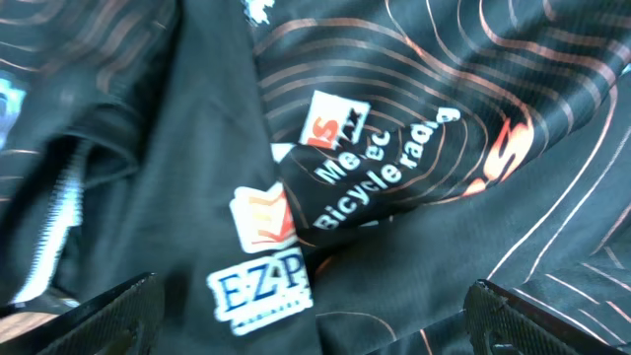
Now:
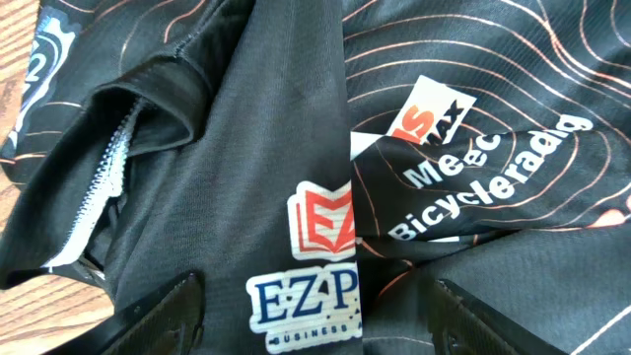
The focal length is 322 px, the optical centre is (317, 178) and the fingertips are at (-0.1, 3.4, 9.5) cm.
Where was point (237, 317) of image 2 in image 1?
[203, 310]
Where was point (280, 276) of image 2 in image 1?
[237, 269]
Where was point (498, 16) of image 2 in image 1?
[370, 40]
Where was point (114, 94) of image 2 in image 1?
[61, 140]
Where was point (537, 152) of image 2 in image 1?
[417, 142]
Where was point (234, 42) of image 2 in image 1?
[161, 83]
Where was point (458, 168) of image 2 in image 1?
[356, 162]
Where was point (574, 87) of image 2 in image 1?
[444, 86]
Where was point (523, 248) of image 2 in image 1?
[420, 221]
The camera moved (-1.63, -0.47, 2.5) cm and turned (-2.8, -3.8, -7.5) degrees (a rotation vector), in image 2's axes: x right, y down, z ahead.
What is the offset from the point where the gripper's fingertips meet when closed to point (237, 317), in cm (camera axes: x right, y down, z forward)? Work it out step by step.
Match in image 1: (203, 310)
Lens distortion: small
Corrected for the turn = (203, 310) rotated by (2.8, 3.8, 7.5) degrees = (214, 275)
Disparity in y = 275 - 317 = -42 px
Pixels from centre = 275 - 178 = 97 px
Depth = (focal length * move down - pixels from centre * move ahead) / disparity = (322 * (-0.47) - 97 * 2.5) / (-42) = (-151.34 - 242.5) / (-42) = -393.84 / (-42) = 9.4 cm
Right of the camera = (x - centre x) * depth / focal length = (237 - 317) * 9.4 / 322 = -2.3 cm
Down from the camera = (y - centre y) * depth / focal length = (317 - 178) * 9.4 / 322 = 4.1 cm
Offset = (right, down, depth) - fingertips = (-2.3, 4.1, 9.4) - (-0.1, 3.4, 9.5) = (-2.2, 0.7, -0.1) cm
Between the fingers? maybe
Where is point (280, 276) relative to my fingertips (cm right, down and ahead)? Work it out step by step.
Match in image 1: (237, 269)
Lens distortion: small
Corrected for the turn = (237, 269) rotated by (2.8, 3.8, 7.5) degrees = (250, 242)
Disparity in y = 242 - 276 = -34 px
Pixels from centre = 242 - 178 = 64 px
Depth = (focal length * move down - pixels from centre * move ahead) / disparity = (322 * (-0.47) - 64 * 2.5) / (-34) = (-151.34 - 160) / (-34) = -311.34 / (-34) = 9.2 cm
Right of the camera = (x - centre x) * depth / focal length = (280 - 317) * 9.2 / 322 = -1.1 cm
Down from the camera = (y - centre y) * depth / focal length = (276 - 178) * 9.2 / 322 = 2.8 cm
Offset = (right, down, depth) - fingertips = (-1.1, 2.8, 9.2) - (-0.1, 3.4, 9.5) = (-1.0, -0.6, -0.3) cm
Between the fingers? yes
